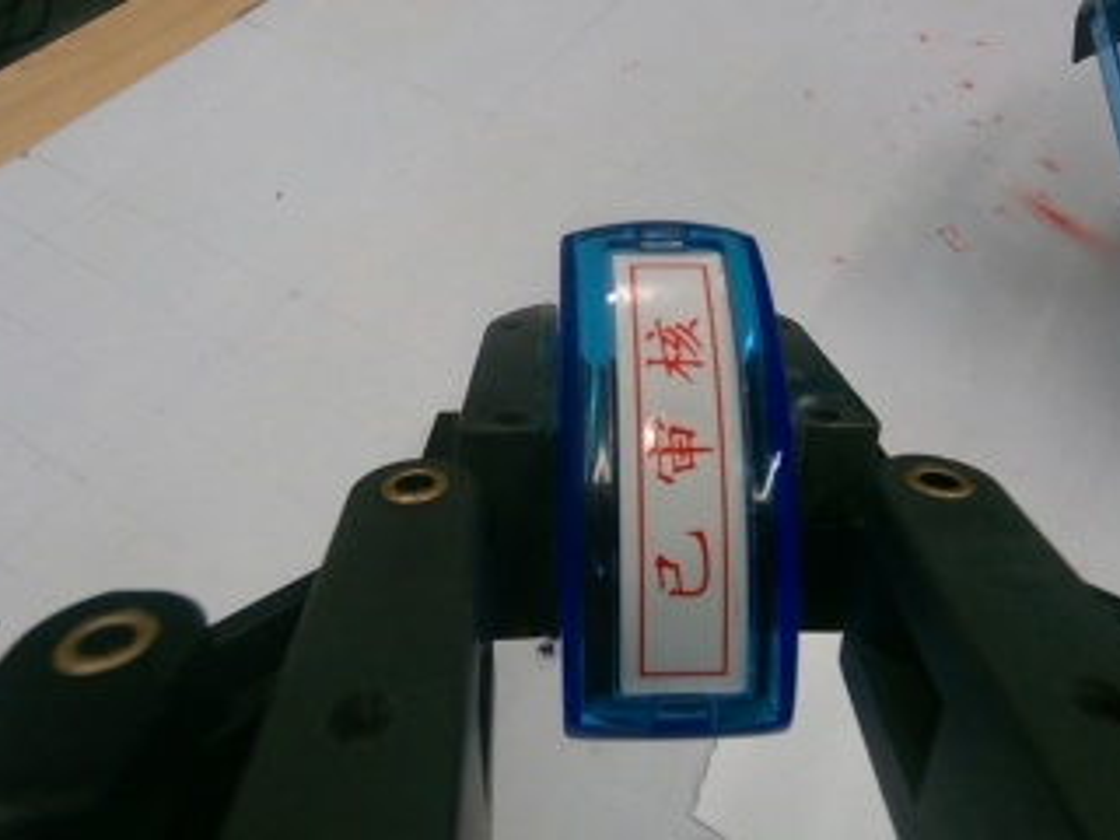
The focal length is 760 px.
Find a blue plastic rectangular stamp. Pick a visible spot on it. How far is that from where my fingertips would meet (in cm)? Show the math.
Where the fingertips would meet: at (632, 387), depth ≈ 10.8 cm
Blue plastic rectangular stamp: at (677, 449), depth ≈ 8.3 cm
Forward = object depth − fingertip depth = 8.3 − 10.8 = -2.5 cm
Right of the fingertips ≈ 0.4 cm
Down from the fingertips ≈ 0.8 cm
Total distance = √(forward² + right² + down²) = √((-2.5)² + 0.4² + 0.8²) = 2.7 cm
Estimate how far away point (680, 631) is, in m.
0.082
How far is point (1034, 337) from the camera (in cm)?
25.8
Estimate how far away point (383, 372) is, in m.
0.250
